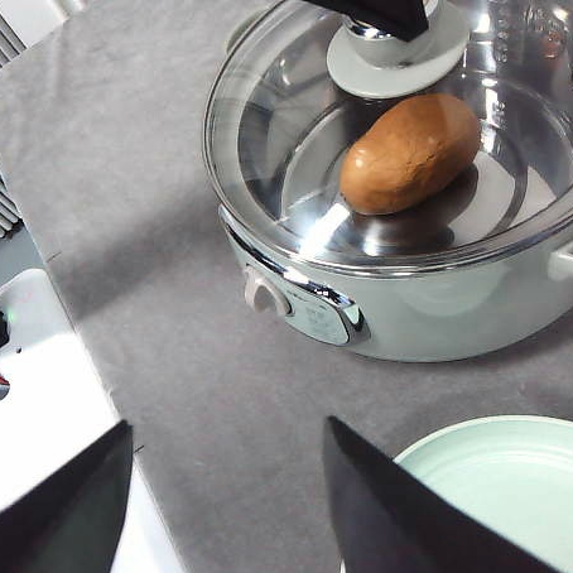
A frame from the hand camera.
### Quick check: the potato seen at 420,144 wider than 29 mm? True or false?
true

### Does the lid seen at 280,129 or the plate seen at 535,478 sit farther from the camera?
lid

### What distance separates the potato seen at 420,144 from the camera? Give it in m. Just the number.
0.344

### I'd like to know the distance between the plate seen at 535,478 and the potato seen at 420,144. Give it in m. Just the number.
0.206

